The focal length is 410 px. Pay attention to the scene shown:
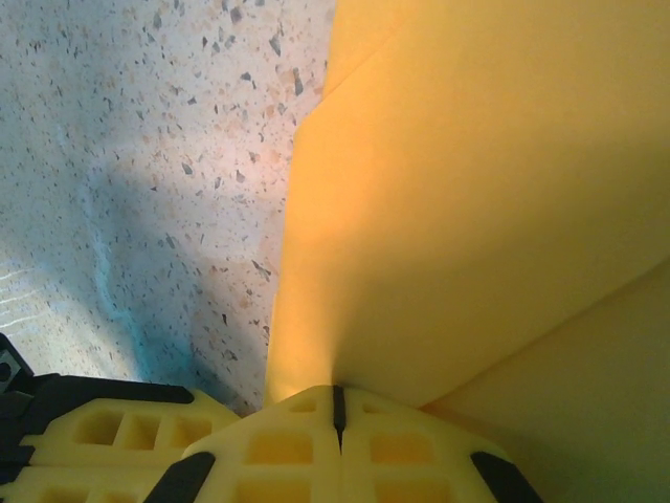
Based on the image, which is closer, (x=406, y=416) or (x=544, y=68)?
(x=544, y=68)

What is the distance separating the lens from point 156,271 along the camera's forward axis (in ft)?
0.441

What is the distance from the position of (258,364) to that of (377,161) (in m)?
0.071

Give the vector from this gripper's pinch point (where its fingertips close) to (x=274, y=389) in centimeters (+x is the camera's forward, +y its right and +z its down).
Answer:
(1.5, -1.8, 0.1)

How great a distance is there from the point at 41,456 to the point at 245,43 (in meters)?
0.104

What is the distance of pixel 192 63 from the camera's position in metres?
0.094

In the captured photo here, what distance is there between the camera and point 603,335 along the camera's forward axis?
54 millimetres

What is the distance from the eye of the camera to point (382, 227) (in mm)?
69

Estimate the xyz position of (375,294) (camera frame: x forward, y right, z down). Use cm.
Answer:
(7.4, 0.7, 0.7)

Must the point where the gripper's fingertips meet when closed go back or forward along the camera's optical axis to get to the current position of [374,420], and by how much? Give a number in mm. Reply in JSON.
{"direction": "back", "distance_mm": 21}

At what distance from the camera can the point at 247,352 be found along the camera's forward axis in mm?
114

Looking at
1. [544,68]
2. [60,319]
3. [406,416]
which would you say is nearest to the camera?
[544,68]

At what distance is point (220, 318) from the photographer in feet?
0.387

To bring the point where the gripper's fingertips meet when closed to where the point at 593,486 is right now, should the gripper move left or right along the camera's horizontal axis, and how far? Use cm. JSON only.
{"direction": "right", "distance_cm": 3.7}

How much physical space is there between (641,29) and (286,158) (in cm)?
5.9

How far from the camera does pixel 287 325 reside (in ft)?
0.310

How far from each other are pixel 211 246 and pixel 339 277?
0.047m

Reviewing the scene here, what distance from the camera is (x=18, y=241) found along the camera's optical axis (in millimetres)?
231

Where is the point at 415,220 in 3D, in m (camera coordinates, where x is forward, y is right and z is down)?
(0.065, 0.012, -0.006)

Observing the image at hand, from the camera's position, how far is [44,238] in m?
0.199

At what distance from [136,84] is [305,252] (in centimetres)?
7.2

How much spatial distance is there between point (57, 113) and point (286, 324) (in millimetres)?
125

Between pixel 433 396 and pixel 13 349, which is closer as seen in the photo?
pixel 433 396

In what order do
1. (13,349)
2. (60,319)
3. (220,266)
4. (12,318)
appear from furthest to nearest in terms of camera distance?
(12,318) > (60,319) > (13,349) > (220,266)

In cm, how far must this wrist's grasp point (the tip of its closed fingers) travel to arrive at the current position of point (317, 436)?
2.6

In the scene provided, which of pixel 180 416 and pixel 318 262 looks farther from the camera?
pixel 180 416

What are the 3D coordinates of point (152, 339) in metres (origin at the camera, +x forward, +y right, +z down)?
(0.152, -0.069, 0.031)
